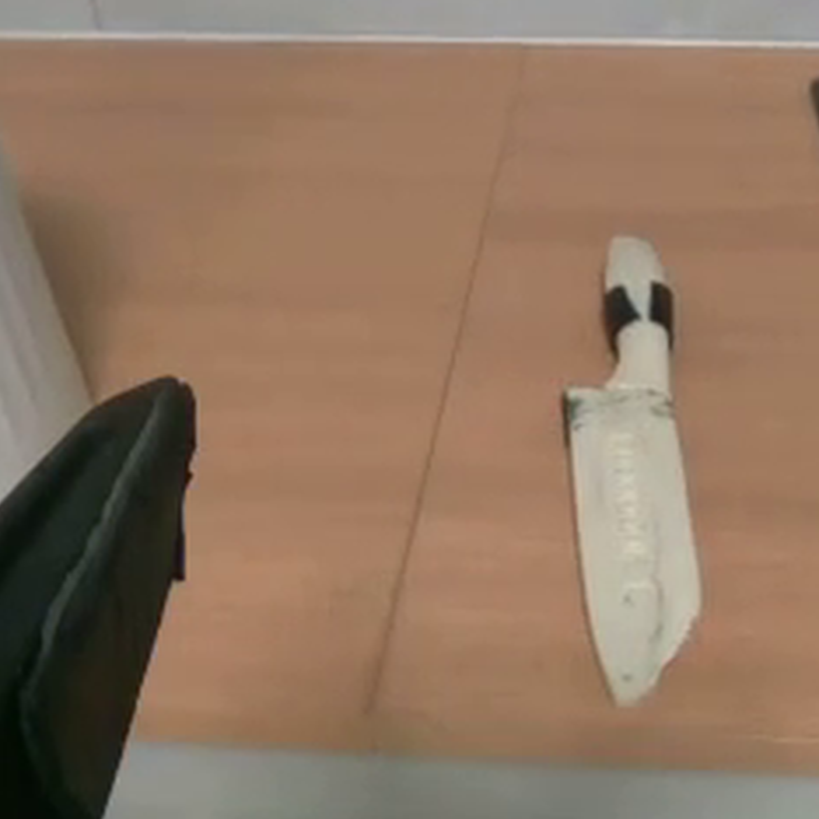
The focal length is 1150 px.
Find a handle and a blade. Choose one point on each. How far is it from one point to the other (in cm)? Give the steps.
Handle: at (638, 295), depth: about 50.2 cm
Blade: at (631, 495), depth: about 41.8 cm
Offset across the image: about 8.4 cm
Depth offset = 50.2 - 41.8 = 8.4 cm
Total distance = sqrt(offset across the image^2 + depth offset^2) = sqrt(8.4^2 + 8.4^2) = 11.9 cm
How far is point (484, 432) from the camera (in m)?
0.46
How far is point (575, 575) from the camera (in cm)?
40.6
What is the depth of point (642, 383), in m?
0.47
